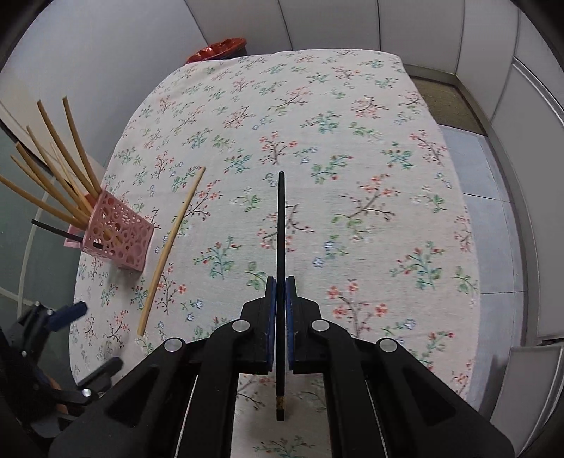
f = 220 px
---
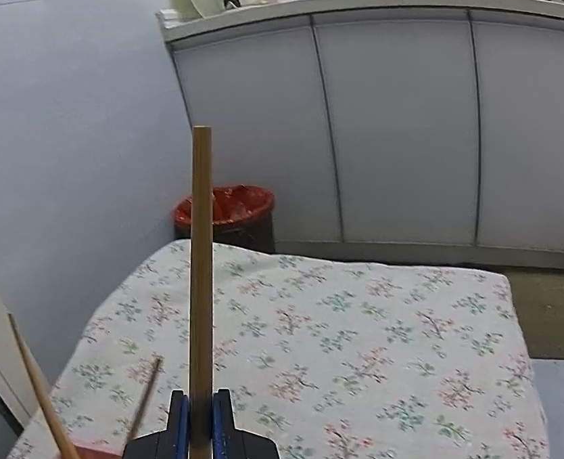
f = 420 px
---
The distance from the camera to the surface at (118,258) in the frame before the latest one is 202 mm.
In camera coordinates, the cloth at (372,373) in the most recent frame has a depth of 462 mm.
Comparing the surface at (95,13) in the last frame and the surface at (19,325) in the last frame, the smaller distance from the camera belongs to the surface at (19,325) in the last frame.
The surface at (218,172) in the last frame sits 1225 mm from the camera.
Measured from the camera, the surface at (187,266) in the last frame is 683 mm away.
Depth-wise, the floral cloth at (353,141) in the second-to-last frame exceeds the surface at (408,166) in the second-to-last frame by 32 mm.
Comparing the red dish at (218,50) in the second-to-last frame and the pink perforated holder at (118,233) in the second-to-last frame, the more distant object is the red dish.
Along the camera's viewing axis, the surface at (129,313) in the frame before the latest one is 217 mm out.
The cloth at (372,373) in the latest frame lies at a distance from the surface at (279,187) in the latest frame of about 795 mm.
